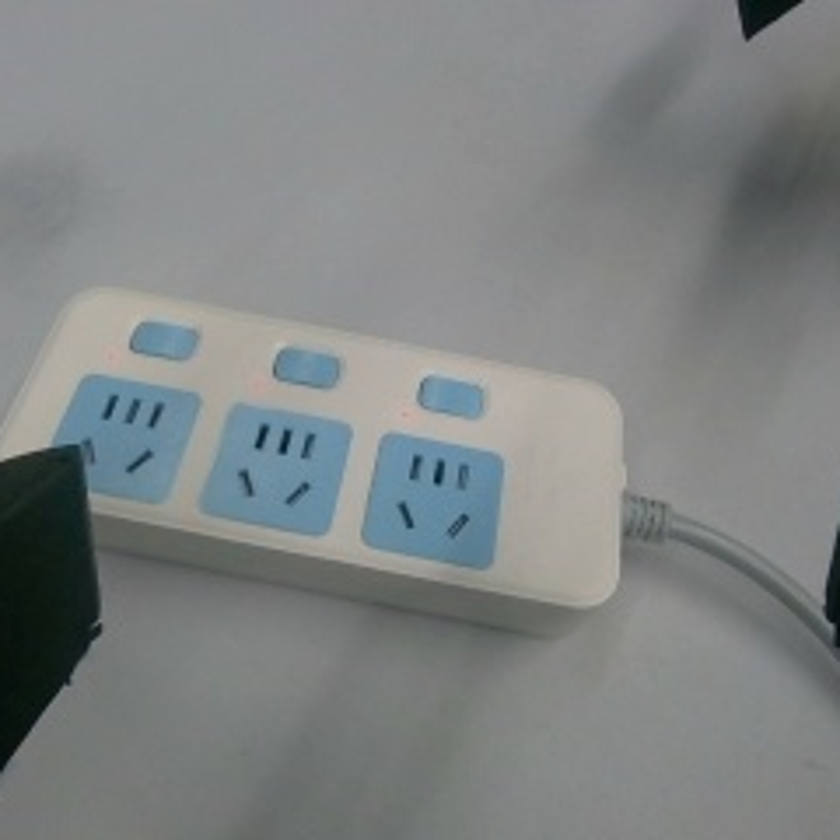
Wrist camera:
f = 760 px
Before I go further, how long is the power strip?
Answer:
0.164 meters
Tell me the width of the power strip in the real world.
Answer:
0.073 meters
